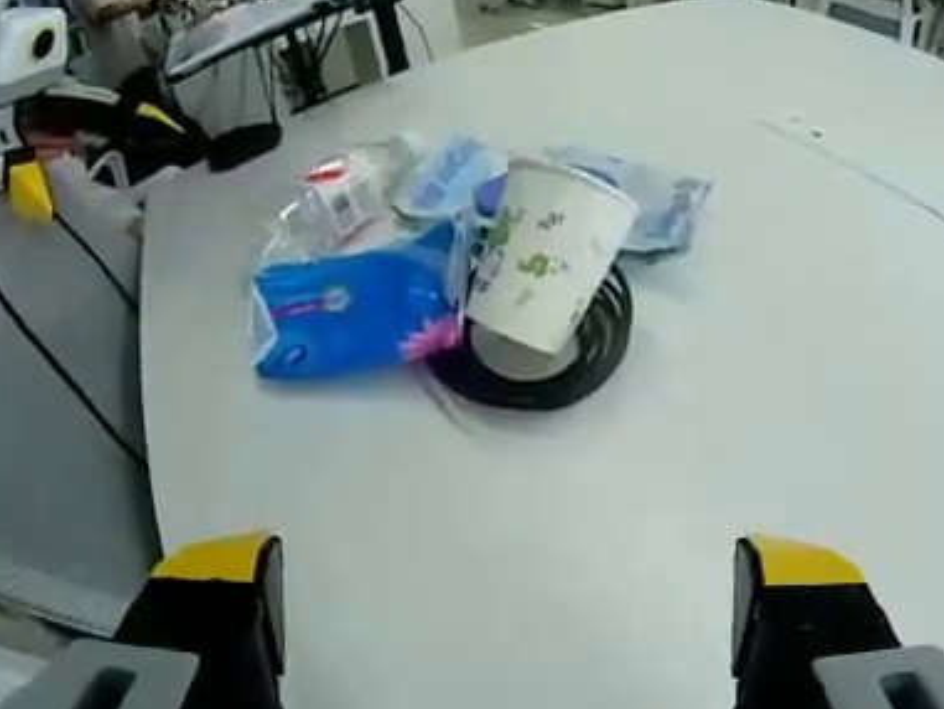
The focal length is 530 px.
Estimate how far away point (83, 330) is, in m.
0.30
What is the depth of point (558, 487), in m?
0.22
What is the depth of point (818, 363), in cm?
24.1
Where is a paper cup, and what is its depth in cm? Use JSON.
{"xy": [558, 231], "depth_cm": 22.9}
